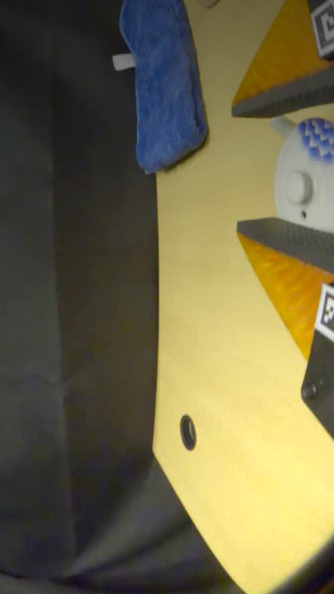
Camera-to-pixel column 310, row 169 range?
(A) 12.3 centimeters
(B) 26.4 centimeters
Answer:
A
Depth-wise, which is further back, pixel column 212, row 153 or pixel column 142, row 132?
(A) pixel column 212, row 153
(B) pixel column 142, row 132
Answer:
B
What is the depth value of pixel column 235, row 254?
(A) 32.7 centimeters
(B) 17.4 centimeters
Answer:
A
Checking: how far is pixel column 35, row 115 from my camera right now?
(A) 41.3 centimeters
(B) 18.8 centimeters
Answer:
A
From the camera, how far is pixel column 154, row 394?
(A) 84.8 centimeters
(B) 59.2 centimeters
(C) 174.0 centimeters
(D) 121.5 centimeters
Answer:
B
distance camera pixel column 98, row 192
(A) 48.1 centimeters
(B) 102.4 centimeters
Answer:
A
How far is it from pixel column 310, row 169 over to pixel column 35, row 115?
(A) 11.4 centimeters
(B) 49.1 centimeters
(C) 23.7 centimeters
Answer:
B
